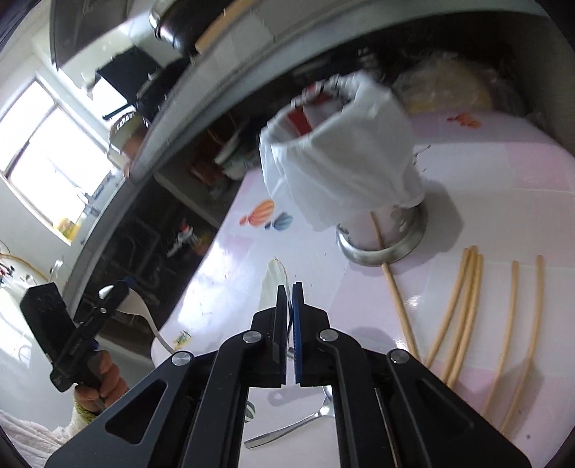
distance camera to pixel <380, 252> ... 235 mm.
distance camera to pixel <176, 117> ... 433 mm.
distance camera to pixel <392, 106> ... 128 mm.
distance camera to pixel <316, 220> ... 190 mm.
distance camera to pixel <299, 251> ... 327 mm.
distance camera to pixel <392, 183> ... 157 mm.
